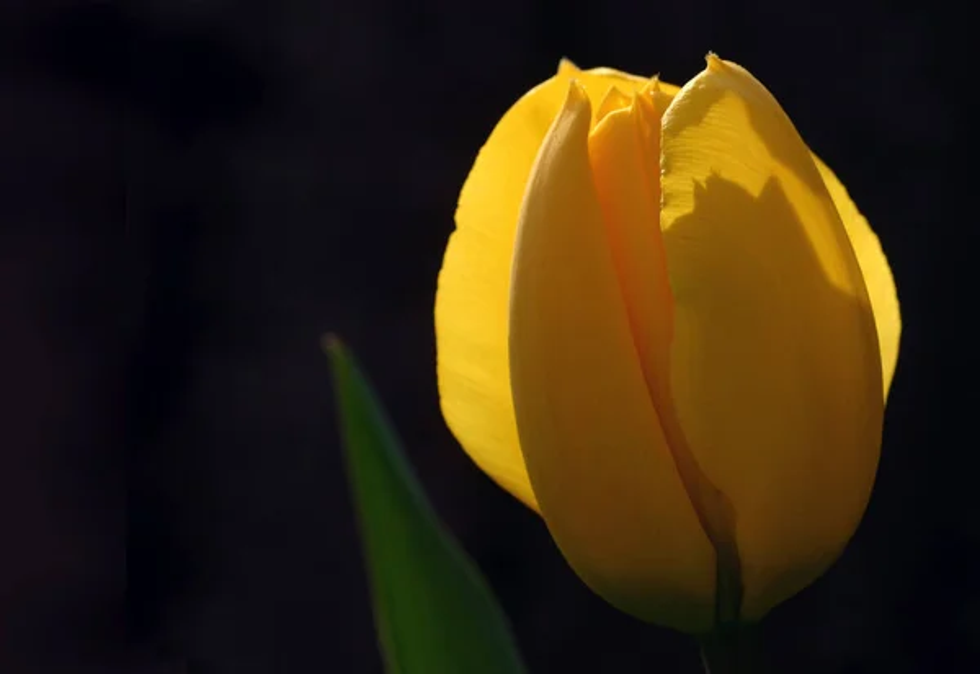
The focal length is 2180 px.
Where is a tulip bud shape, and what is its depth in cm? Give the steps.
Location: (670, 340)
Edges: (592, 70), (748, 619)
Size in pixels = sqrt((748 - 592)^2 + (619 - 70)^2) = 571 px
Actual size ≈ 6.3 cm
Depth = focal length * actual size / size in pixels = 2180 * 6.3 / 571 = 24.1 cm
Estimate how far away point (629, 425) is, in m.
0.240
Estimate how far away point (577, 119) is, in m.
0.240
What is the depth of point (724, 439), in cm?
23.9
